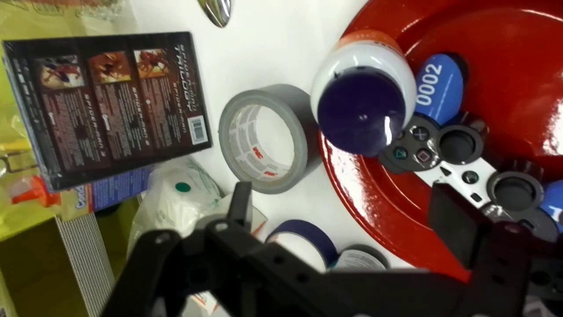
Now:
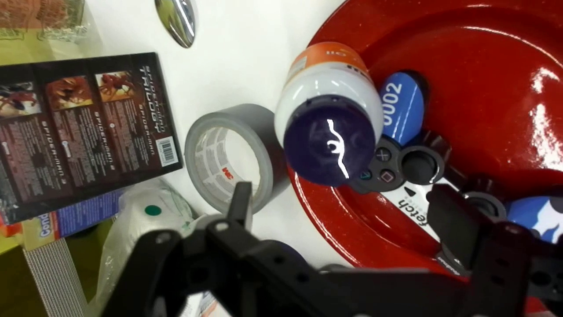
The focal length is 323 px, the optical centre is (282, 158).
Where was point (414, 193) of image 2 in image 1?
[450, 172]
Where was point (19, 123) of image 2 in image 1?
[64, 94]
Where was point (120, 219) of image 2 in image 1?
[150, 195]
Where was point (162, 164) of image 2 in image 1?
[193, 142]
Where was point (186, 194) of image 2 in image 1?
[214, 173]
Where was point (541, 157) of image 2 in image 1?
out of view
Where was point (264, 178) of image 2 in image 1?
[298, 156]
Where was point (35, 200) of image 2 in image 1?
[77, 170]
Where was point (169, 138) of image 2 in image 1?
[200, 117]
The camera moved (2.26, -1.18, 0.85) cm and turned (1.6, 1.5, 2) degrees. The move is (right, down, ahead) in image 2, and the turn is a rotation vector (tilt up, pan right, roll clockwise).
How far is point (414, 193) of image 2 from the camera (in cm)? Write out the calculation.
Same point in image 1: (450, 172)
Lens distortion: small
Without the rotation = (450, 172) rotated by (-1.6, -1.5, -2) degrees = (440, 175)
Disparity in x = 440 - 414 = 26 px
Pixels from centre = 440 - 282 = 158 px
Depth = (focal length × move right - pixels from centre × move ahead) / disparity = (323 × 2.26 - 158 × 0.85) / 26 = (729.98 - 134.3) / 26 = 595.68 / 26 = 22.9 cm
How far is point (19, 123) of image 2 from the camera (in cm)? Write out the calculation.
Same point in image 1: (64, 94)
Lens distortion: small
Without the rotation = (64, 94) rotated by (-1.6, -1.5, -2) degrees = (51, 110)
Disparity in x = 51 - 19 = 32 px
Pixels from centre = 51 - 282 = -231 px
Depth = (focal length × move right - pixels from centre × move ahead) / disparity = (323 × 2.26 - (-231) × 0.85) / 32 = (729.98 - (-196.35)) / 32 = 926.33 / 32 = 28.9 cm
